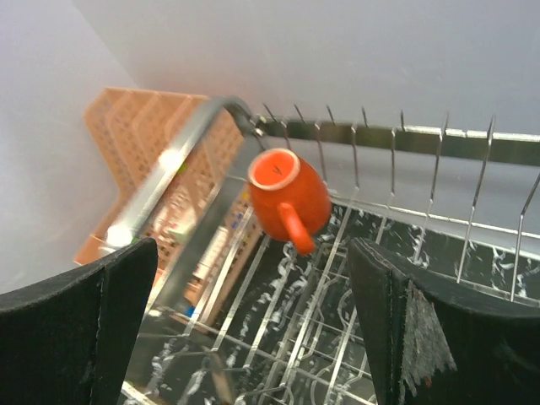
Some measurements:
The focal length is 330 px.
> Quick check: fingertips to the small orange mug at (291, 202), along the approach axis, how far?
7.0 cm.
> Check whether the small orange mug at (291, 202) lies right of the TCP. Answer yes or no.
Yes.
